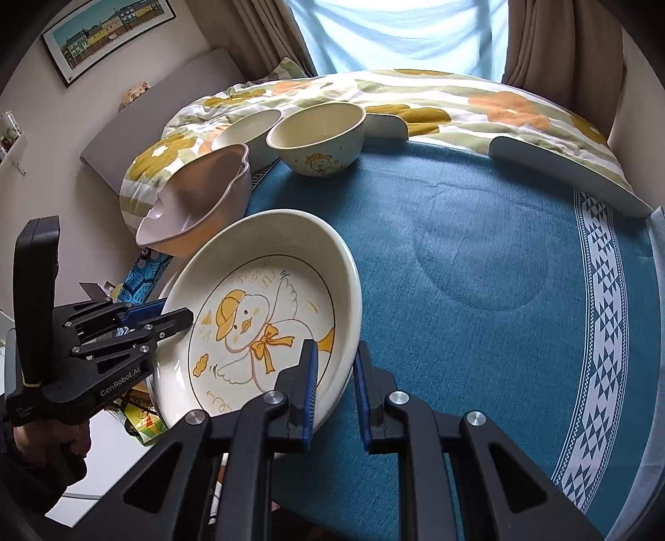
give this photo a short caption gripper holding dishware in a bedroom
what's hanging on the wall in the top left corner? it's a framed picture of a row of colourful houses.
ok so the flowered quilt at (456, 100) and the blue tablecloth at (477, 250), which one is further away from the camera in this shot The flowered quilt.
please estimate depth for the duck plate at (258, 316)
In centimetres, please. 16.5 centimetres.
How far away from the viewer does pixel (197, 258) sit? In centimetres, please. 19.1 centimetres.
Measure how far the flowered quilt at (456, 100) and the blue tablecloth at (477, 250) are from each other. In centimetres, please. 76.4 centimetres.
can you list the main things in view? plate, bowls, tablecloth, bedding, curtains, framed picture, grippers
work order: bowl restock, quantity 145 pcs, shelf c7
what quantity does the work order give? 145 pcs
